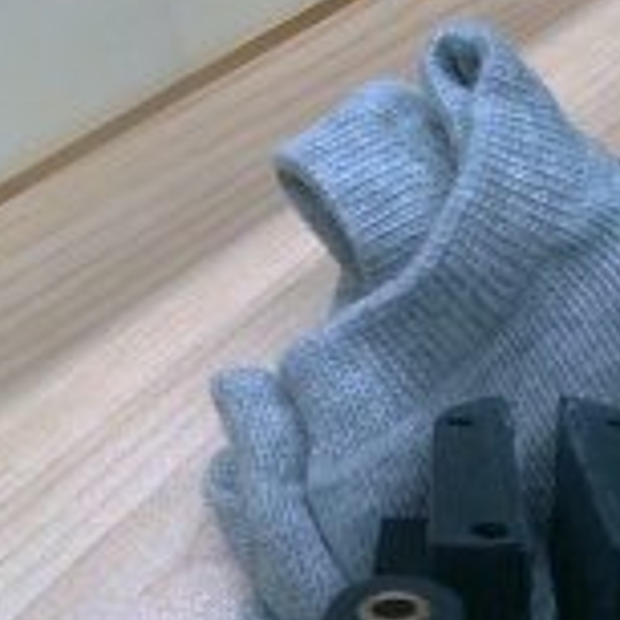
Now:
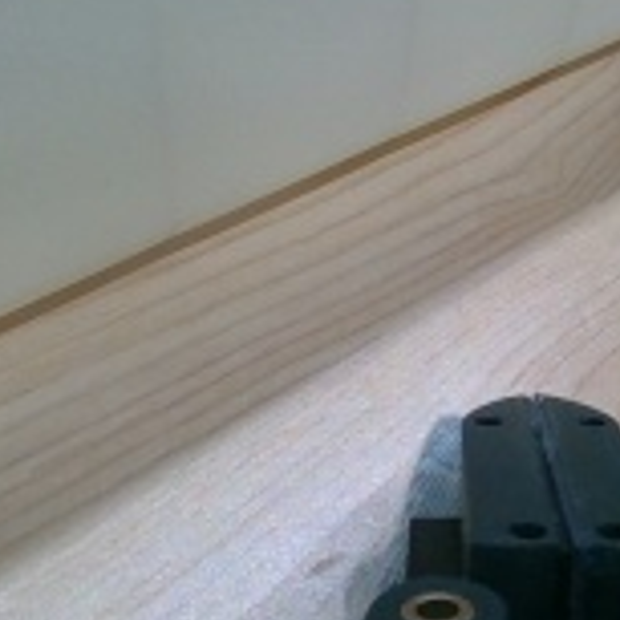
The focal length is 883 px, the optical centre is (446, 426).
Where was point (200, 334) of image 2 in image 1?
[217, 159]
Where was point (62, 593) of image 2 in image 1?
[112, 376]
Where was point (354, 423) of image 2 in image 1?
hidden
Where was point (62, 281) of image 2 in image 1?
[89, 124]
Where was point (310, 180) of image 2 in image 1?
[311, 15]
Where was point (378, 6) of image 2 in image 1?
out of view
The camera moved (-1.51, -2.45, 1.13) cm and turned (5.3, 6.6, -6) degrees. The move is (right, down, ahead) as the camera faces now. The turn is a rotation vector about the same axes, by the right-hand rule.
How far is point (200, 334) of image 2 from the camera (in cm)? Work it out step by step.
In image 1: (217, 159)
Lens distortion: small
Without the rotation = (217, 159) rotated by (-5.3, -6.6, 6) degrees = (138, 210)
Parallax in y = 210 - 334 = -124 px
Pixels from centre = 210 - 426 = -216 px
Depth = (focal length * move down - pixels from centre * move ahead) / parallax = (883 * (-2.45) - (-216) * 1.13) / (-124) = (-2163.35 - (-244.08)) / (-124) = -1919.27 / (-124) = 15.5 cm
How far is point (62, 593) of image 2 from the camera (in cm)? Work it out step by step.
In image 1: (112, 376)
Lens distortion: small
Without the rotation = (112, 376) rotated by (-5.3, -6.6, 6) degrees = (-6, 415)
Parallax in y = 415 - 593 = -178 px
Pixels from centre = 415 - 426 = -11 px
Depth = (focal length * move down - pixels from centre * move ahead) / parallax = (883 * (-2.45) - (-11) * 1.13) / (-178) = (-2163.35 - (-12.43)) / (-178) = -2150.92 / (-178) = 12.1 cm
